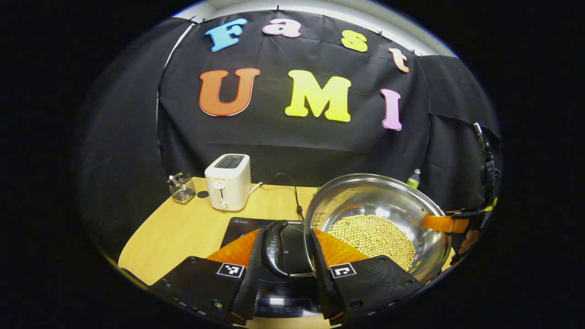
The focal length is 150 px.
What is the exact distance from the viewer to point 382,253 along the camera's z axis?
0.153 meters

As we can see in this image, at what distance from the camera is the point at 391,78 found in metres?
0.615

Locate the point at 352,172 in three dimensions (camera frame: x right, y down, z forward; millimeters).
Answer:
(354, 35, 792)

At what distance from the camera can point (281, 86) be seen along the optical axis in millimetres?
628

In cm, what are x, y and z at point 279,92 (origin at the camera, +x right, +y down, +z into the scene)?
(-6.2, -42.2, 63.8)

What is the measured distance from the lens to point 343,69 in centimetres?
61.9

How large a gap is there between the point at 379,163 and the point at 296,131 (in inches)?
21.59

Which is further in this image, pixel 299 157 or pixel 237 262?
pixel 299 157

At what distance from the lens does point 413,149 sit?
2.395 ft

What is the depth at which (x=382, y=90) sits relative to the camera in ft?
2.110

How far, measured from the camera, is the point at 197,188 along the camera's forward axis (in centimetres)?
55.2

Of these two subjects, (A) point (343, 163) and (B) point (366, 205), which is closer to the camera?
(B) point (366, 205)

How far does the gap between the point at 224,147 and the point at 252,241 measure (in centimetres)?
67.4

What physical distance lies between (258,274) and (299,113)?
737 millimetres

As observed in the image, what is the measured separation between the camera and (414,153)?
73.5 centimetres

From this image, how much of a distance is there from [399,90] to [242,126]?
100.9 cm

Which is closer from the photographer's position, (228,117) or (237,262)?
(237,262)
